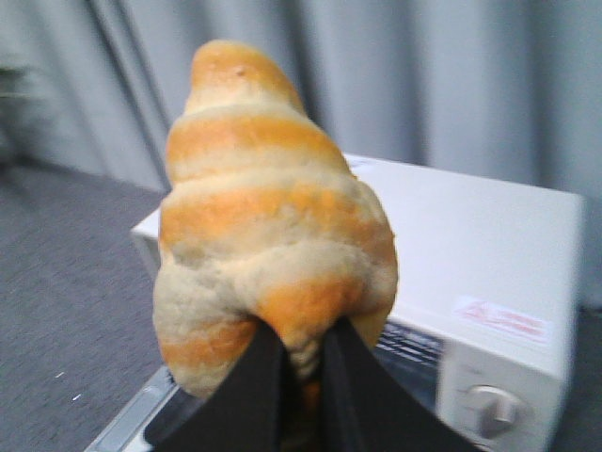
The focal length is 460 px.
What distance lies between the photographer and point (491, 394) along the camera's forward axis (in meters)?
0.305

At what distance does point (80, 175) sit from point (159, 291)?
0.943m

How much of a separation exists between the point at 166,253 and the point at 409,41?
0.459 metres

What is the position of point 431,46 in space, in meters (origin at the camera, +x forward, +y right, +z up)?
(0.483, 0.132, 0.177)

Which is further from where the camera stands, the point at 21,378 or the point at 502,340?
the point at 21,378

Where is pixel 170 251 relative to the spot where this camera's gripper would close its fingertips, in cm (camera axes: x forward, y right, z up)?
(0.3, -3.6, 2.3)

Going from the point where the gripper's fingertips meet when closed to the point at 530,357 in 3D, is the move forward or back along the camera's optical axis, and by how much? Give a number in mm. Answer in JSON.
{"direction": "forward", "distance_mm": 169}

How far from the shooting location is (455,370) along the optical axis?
0.322 metres

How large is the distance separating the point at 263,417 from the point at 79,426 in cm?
52.2

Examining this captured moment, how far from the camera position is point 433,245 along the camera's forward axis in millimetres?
370

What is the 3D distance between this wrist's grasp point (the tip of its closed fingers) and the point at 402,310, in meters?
0.218

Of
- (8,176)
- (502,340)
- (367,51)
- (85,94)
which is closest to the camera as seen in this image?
(502,340)

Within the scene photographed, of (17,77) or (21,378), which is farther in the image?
(17,77)

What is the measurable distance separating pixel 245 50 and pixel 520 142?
1.485 ft

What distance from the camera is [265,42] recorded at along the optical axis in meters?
0.578

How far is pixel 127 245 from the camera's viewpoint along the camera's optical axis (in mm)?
744

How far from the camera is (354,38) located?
52.1 centimetres

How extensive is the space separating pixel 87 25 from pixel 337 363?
78.4 centimetres

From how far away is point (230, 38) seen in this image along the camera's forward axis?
577mm

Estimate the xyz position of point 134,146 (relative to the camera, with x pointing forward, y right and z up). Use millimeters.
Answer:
(834, -307, 126)

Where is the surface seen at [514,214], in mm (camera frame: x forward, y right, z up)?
(391, 177, 2)

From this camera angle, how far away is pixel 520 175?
52.5 cm

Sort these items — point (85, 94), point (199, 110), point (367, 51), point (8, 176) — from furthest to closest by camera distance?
point (8, 176) → point (85, 94) → point (367, 51) → point (199, 110)

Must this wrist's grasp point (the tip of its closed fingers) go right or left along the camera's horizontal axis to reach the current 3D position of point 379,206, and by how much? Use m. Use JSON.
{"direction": "right", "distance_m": 0.021}

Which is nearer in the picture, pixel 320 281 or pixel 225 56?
pixel 320 281

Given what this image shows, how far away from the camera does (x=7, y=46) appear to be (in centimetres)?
84.8

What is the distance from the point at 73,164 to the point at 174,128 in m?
0.966
